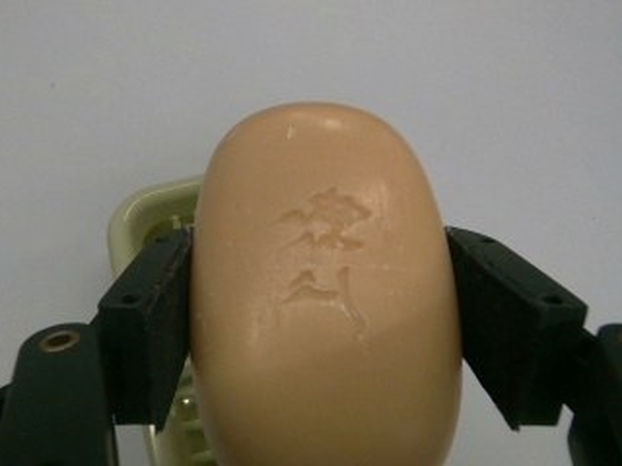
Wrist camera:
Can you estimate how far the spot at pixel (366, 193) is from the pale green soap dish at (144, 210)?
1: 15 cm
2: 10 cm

2: 10 cm

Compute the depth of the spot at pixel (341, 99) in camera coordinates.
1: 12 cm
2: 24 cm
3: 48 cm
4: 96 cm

2: 24 cm

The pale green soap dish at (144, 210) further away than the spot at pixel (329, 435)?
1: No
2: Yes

2: Yes

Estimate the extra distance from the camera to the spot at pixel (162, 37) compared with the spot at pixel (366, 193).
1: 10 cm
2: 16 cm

2: 16 cm

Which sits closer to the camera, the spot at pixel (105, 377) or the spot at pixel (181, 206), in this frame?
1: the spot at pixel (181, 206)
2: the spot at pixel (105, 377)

2: the spot at pixel (105, 377)

